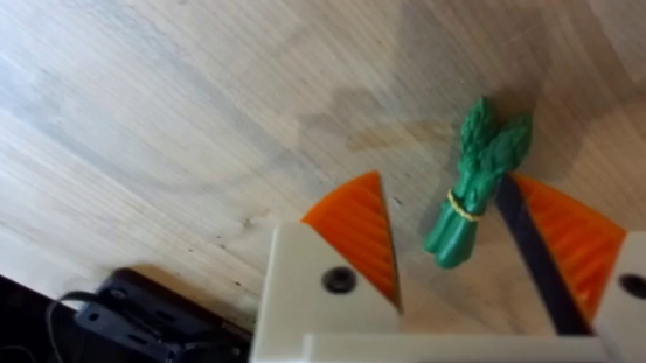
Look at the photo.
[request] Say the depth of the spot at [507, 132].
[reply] 20.7 cm
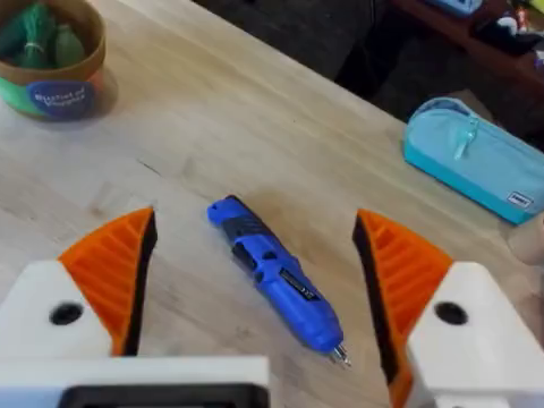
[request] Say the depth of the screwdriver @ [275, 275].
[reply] 43.1 cm
